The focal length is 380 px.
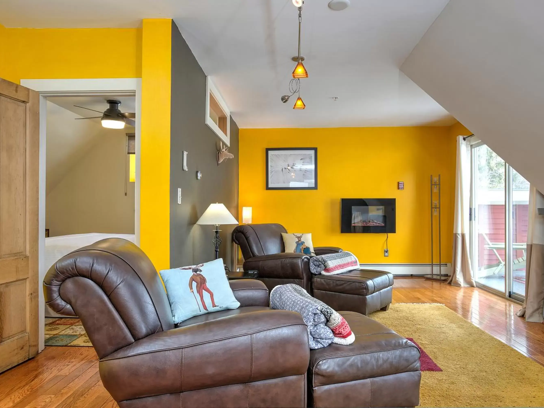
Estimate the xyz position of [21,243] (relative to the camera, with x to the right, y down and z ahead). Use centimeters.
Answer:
(-189, 29, 287)

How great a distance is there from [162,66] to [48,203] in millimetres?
5389

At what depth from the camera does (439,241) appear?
6273mm

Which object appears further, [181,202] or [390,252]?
[390,252]

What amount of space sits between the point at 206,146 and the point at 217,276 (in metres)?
2.13

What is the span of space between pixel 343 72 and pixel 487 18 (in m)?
1.76

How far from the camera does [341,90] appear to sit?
186 inches

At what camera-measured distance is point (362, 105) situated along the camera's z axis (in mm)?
5395

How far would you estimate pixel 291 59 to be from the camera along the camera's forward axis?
12.3 ft

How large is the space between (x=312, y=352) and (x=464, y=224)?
485cm

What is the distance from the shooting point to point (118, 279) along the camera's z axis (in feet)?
4.94

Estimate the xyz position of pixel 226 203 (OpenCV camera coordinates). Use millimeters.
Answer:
(-667, -14, 5521)

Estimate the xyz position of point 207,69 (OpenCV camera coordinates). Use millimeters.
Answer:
(-692, -1450, 4060)

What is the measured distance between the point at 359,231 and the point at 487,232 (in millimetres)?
1963

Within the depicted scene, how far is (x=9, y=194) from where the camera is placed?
2770 mm

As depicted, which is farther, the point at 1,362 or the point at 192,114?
the point at 192,114

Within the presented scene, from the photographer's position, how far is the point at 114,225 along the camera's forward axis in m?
7.06

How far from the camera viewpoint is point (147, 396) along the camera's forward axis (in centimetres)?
150

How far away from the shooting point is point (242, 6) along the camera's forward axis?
110 inches

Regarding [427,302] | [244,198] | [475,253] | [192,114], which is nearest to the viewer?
[192,114]

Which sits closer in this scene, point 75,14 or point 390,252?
point 75,14

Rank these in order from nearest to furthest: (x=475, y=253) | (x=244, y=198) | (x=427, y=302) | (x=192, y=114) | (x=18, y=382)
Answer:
(x=18, y=382) < (x=192, y=114) < (x=427, y=302) < (x=475, y=253) < (x=244, y=198)

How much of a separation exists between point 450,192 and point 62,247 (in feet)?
19.3
